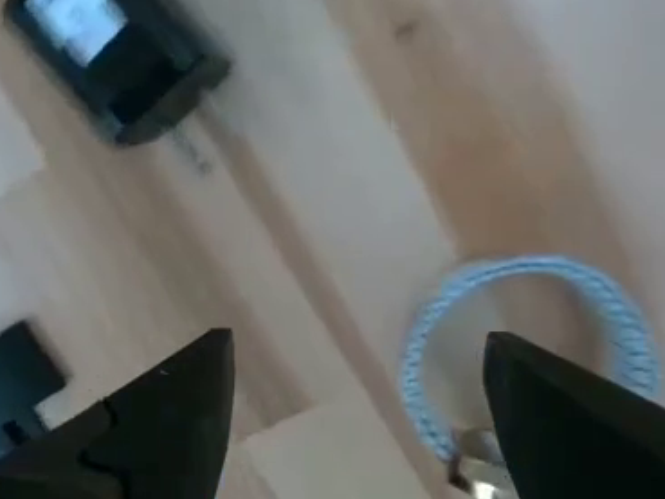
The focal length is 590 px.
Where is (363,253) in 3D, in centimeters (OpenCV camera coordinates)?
(0.8, 0.1, 16.3)

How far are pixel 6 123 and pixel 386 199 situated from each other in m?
0.109

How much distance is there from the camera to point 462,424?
17.4 cm

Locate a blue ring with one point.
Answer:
(626,335)

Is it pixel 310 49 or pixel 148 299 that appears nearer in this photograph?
pixel 310 49

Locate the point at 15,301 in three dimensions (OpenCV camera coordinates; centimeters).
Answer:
(-9.8, 1.6, 17.6)

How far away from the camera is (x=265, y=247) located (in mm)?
165

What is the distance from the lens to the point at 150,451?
2.55 inches

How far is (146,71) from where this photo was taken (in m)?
0.125

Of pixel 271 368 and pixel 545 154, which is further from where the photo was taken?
pixel 271 368

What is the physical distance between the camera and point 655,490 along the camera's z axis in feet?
0.206

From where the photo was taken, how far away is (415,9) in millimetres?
146

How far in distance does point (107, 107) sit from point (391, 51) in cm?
7.1

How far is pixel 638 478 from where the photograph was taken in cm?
6.5

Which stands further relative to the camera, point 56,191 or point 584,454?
point 56,191

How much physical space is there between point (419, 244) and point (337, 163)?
0.031m

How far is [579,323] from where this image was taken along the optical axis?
16.3 cm

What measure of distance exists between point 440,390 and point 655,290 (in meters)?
0.063
